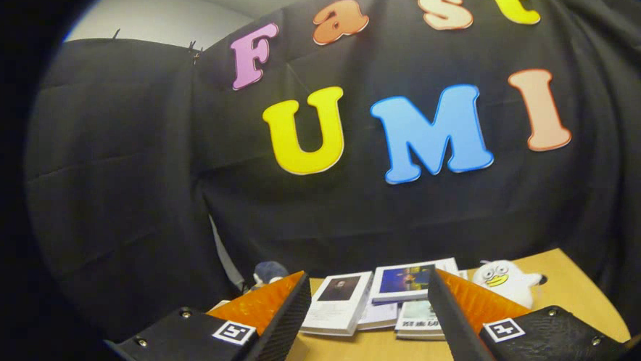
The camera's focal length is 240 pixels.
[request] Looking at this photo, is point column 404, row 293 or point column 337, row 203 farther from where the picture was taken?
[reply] Point column 337, row 203
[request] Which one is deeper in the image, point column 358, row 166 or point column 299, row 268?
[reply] Point column 299, row 268
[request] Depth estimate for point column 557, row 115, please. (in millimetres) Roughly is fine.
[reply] 424 millimeters
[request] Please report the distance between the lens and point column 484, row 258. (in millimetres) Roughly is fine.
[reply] 635 millimeters
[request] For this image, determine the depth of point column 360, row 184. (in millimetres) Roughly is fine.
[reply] 795 millimeters
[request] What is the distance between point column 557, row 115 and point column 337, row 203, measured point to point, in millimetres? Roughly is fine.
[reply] 834 millimeters
